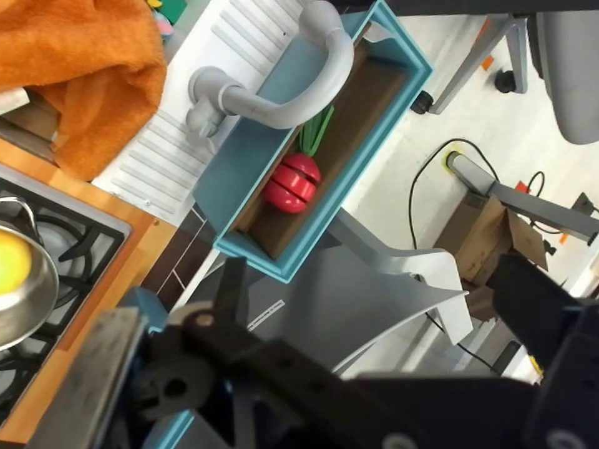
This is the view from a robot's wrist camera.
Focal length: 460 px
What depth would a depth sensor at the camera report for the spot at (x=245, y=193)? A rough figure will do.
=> ~41 centimetres
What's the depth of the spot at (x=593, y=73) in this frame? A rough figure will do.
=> ~95 centimetres
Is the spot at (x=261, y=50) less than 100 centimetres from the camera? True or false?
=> True
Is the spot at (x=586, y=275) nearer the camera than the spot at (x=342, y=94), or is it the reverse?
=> The spot at (x=342, y=94)
